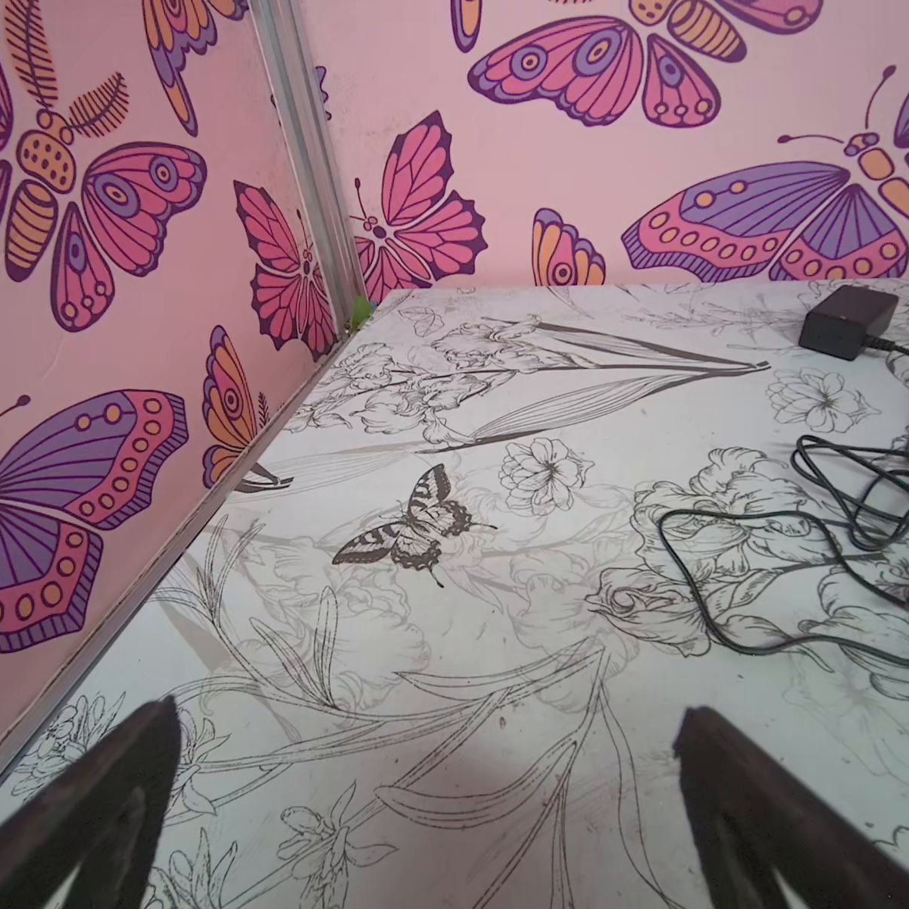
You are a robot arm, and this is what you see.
To aim at the black power lead near x=844, y=326, where should the TCP go, across and up or down? Measure in cm.
right by 27.7; up by 0.3
how far in front of the tool tip is the black power lead near x=844, y=326, along the approach
Measure in cm.
26.3
